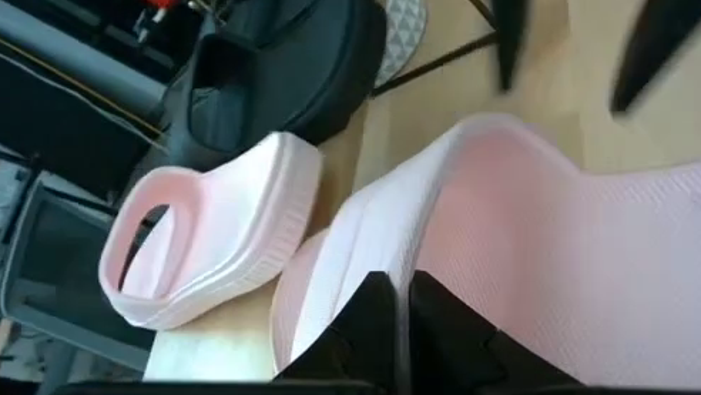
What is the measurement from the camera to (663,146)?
0.271m

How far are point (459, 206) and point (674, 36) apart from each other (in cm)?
7.0

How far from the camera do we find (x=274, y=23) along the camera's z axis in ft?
1.107

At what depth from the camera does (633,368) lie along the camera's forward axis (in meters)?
0.131

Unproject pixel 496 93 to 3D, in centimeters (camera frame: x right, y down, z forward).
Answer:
(12.3, -8.7, 38.9)

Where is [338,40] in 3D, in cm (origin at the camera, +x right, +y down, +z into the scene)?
(-0.6, -8.0, 23.9)

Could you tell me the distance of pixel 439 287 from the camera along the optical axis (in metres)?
0.094

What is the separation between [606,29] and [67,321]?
1142 millimetres

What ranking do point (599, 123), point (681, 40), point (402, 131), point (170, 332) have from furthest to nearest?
point (402, 131) > point (170, 332) > point (599, 123) > point (681, 40)

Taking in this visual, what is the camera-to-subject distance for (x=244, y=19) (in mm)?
357

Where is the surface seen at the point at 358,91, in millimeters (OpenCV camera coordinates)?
(4, -55, 242)

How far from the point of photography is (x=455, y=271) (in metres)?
0.144

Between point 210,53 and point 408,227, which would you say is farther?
point 210,53

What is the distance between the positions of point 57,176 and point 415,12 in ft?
13.371

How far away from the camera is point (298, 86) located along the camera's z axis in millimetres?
264

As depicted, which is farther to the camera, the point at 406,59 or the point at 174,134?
the point at 406,59

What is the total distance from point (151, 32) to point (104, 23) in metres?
2.258

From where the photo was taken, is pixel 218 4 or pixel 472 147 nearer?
pixel 472 147

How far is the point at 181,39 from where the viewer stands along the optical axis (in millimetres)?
4433

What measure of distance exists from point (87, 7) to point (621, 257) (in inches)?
196.28

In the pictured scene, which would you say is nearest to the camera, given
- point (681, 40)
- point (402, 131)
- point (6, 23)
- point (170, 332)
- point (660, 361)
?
point (681, 40)

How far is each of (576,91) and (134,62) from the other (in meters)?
4.976

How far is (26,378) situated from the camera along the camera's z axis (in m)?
2.606
